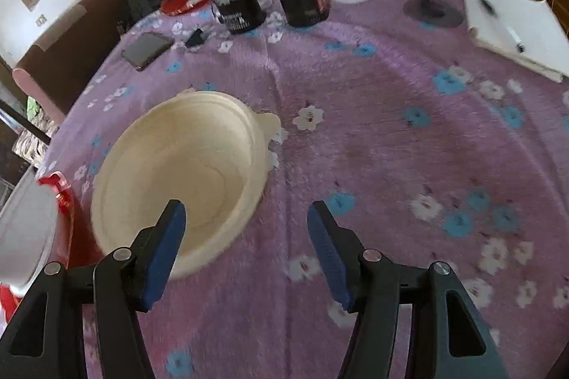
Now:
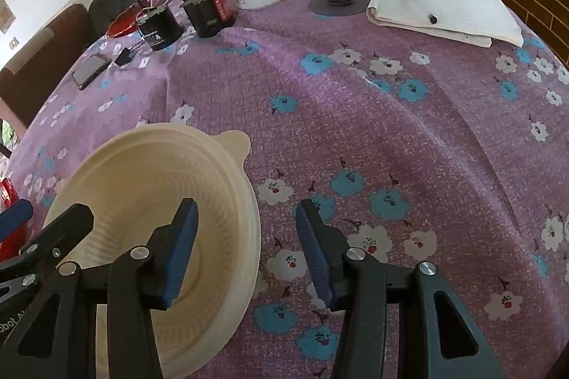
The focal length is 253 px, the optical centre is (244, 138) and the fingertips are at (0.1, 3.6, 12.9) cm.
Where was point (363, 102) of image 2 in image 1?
[492, 128]
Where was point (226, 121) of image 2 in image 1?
[365, 131]
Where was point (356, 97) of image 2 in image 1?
[487, 122]
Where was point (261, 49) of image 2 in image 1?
[379, 52]
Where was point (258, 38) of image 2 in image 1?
[375, 40]
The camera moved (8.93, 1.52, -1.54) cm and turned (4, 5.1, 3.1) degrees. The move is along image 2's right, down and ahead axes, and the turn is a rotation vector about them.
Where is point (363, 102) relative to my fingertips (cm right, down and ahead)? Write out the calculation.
In image 1: (492, 128)
Lens distortion: too large to triangulate
Estimated depth: about 14.7 cm
Right of the camera: about 7.5 cm
Down from the camera: about -2.3 cm
From the fingertips = (right, down, depth) - fingertips = (7.5, -2.3, 14.7) - (0.1, 3.6, 12.9) = (7.4, -5.9, 1.8) cm
Between the fingers? no
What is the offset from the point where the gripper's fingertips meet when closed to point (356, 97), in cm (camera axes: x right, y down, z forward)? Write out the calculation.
In image 1: (487, 122)
Lens distortion: too large to triangulate
Estimated depth: about 15.2 cm
Right of the camera: about 7.2 cm
Down from the camera: about -2.7 cm
From the fingertips = (right, down, depth) - fingertips = (7.2, -2.7, 15.2) - (0.1, 3.6, 12.9) = (7.1, -6.3, 2.3) cm
Between the fingers? no
